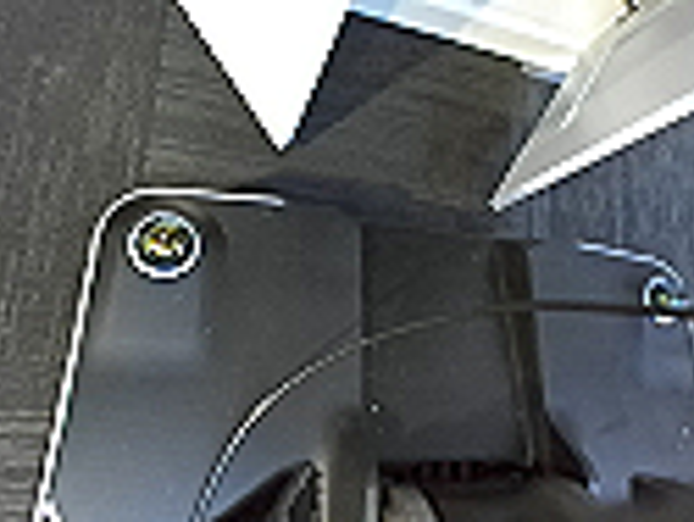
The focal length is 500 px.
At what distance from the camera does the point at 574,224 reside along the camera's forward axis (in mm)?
903

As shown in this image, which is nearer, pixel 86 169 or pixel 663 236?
pixel 86 169

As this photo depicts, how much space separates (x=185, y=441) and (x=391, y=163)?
555mm

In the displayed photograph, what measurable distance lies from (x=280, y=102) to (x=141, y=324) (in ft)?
1.138

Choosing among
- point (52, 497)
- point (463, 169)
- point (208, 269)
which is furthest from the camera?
point (463, 169)

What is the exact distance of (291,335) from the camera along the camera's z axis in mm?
431

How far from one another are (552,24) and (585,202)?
0.325m

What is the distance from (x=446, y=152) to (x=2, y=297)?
2.173ft

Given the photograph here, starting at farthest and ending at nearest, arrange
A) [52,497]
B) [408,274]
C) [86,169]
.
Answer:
1. [86,169]
2. [408,274]
3. [52,497]

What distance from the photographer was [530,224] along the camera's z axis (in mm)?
871

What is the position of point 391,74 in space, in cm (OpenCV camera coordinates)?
(7.6, -31.2, 84.3)

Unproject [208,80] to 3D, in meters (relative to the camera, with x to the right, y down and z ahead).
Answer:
(-0.198, -0.260, 0.737)

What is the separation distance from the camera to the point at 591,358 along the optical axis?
0.518 meters

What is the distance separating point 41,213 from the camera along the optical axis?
2.090 feet

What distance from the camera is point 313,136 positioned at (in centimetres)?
77.5

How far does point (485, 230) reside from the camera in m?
0.840

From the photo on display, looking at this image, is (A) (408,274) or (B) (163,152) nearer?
(A) (408,274)

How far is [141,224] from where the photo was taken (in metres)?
0.413

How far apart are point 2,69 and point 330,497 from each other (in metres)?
0.648

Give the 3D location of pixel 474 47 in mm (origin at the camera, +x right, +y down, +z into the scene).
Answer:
(234, -390, 906)

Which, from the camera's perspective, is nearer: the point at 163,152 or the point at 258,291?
the point at 258,291

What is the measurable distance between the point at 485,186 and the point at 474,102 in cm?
15.5

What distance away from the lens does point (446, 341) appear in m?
0.510
